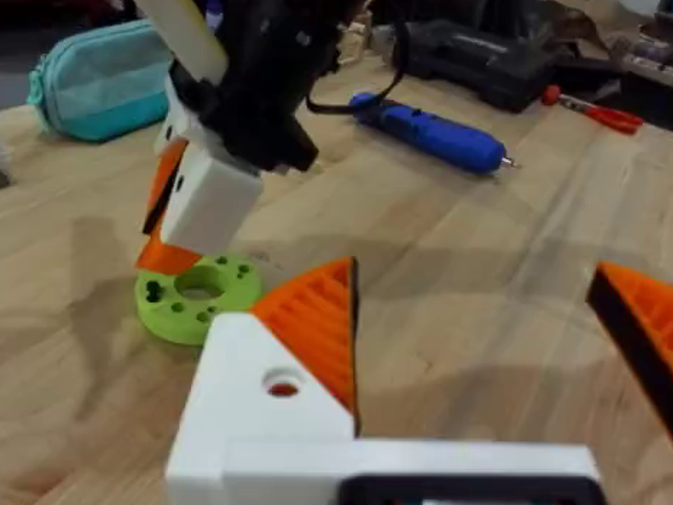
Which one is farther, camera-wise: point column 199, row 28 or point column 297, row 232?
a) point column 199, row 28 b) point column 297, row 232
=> b)
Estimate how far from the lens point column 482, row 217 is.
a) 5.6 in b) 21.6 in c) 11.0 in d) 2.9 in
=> b)
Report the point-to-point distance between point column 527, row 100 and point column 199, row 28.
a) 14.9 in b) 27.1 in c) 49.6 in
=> b)
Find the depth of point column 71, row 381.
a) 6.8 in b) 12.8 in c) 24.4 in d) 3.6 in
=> b)
